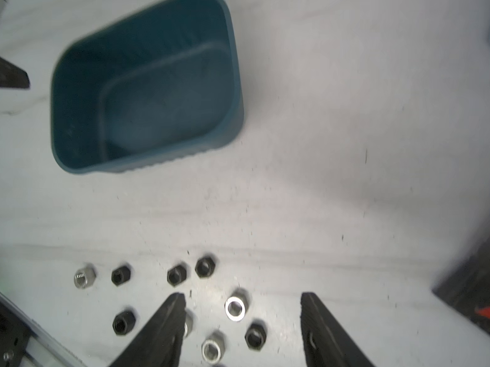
Prompt: Judging by the image, which way, down or up, should the dark teal storage box located at (146,95) go to reach the silver nut located at (84,277)?
Response: down

Prompt: The dark teal storage box located at (146,95) is the goal: which vertical direction on screen gets the black nut located at (123,323) there?
Response: up

Prompt: Can you tell me which way the gripper should slide sideways to avoid the dark teal storage box located at (146,95)?
Response: right

Prompt: With the wrist camera held in place, toward which side should the silver nut located at (84,277) be moved to centre it horizontally in the image?
Response: right

Prompt: Which horizontal direction in the frame should the gripper slide to line up with the black nut located at (123,323)?
Response: left

